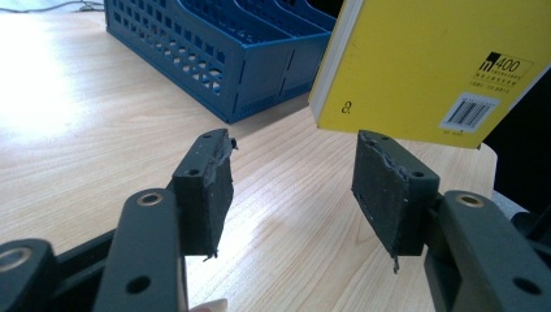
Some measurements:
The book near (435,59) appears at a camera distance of 7.2 inches.
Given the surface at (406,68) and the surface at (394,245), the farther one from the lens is the surface at (406,68).
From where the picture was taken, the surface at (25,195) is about 7.5 inches away.
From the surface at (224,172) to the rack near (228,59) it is 8.2 inches.
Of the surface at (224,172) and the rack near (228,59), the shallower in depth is the surface at (224,172).
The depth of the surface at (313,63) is 14.9 inches.
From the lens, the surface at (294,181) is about 10.7 inches away.
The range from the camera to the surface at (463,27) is 6.8 inches.
